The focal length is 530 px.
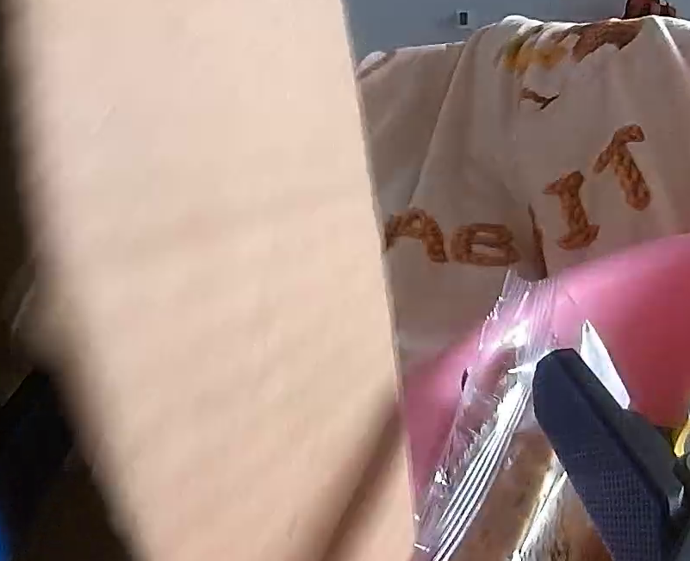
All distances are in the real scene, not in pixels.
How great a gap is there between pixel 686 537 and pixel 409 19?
8.379ft

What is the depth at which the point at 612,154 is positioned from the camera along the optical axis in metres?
0.374

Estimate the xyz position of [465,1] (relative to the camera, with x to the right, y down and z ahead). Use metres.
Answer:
(0.576, -1.251, 2.137)

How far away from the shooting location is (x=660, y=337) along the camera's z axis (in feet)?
0.828

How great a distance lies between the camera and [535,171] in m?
0.449

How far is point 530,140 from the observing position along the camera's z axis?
0.472 m

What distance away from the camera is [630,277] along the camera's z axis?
0.825 feet

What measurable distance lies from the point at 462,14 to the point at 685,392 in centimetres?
233.2

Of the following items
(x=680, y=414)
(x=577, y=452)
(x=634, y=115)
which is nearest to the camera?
(x=577, y=452)

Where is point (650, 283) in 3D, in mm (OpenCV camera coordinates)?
(163, 7, 250)

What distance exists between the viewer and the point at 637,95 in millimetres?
374

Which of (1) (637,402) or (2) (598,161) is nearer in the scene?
(1) (637,402)

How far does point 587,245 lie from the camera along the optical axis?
1.214ft

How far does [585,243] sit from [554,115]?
0.150 m

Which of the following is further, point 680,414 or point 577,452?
point 680,414

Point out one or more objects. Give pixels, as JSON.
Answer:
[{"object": "clear-wrapped brown cake", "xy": [519, 548]}]

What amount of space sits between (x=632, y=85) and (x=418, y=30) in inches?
84.78

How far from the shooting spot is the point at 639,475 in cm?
7.7
